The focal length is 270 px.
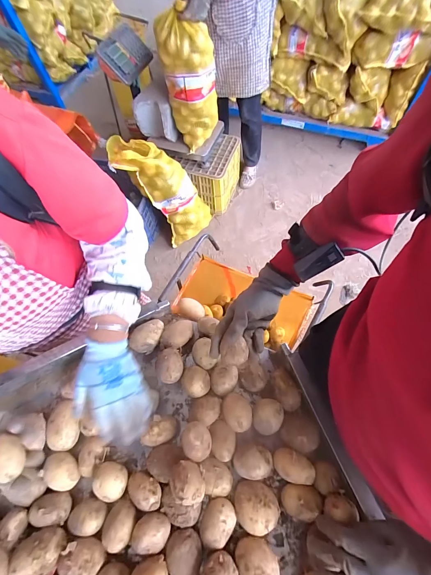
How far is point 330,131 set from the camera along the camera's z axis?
1.87m

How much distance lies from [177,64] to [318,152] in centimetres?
123.8

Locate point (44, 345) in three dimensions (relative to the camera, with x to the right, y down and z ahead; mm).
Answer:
(-363, 123, 582)

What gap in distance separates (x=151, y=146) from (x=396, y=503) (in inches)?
57.66

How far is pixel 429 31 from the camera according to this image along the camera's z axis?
4.370ft

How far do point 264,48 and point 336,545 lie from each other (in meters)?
1.74

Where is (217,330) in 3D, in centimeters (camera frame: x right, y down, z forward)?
(0.3, 7.5, 48.0)

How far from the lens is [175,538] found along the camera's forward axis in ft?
1.32

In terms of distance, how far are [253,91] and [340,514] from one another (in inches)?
67.46

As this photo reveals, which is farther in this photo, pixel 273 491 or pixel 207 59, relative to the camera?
pixel 207 59

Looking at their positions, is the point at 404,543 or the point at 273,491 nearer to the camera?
the point at 404,543

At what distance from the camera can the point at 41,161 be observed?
0.32 metres

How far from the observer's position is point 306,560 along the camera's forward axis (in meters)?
0.42

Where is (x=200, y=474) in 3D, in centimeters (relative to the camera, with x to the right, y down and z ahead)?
(-2.3, 28.6, 41.9)

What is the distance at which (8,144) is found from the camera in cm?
28.9

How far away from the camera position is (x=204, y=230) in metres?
1.62

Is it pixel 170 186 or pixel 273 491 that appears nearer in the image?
pixel 273 491

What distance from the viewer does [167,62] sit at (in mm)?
1155

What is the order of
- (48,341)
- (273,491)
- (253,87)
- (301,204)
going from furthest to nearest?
(301,204) > (253,87) > (48,341) > (273,491)

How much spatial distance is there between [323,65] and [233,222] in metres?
1.02

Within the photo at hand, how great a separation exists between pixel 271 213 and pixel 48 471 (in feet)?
5.36

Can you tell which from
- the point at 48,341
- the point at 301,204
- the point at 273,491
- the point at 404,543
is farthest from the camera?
the point at 301,204

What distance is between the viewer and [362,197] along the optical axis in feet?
1.18
